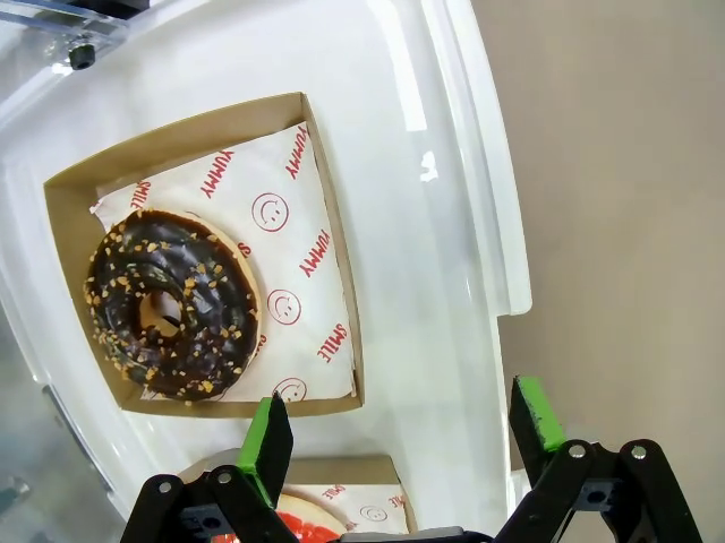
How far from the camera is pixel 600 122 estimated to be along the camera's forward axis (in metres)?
0.158

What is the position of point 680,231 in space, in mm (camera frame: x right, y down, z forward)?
(166, -24, 168)

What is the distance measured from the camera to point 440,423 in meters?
0.204

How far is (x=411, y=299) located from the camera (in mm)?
184

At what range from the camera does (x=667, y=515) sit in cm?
6.1

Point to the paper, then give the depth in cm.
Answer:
(300,253), 18.2 cm

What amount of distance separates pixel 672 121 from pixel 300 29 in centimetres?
18.2

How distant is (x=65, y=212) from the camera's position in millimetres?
167

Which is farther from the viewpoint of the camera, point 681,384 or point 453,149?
point 681,384

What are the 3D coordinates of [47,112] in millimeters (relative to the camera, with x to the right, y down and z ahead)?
(-175, -91, 166)

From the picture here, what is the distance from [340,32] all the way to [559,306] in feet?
0.529

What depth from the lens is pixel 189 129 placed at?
5.97 inches

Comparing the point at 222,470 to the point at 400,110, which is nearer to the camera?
the point at 222,470

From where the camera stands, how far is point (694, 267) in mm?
172

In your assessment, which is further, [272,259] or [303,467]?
[303,467]

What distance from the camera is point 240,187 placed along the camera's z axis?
17.5 centimetres

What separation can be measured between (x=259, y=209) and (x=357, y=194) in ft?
0.145

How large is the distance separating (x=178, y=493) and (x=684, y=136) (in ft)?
0.835
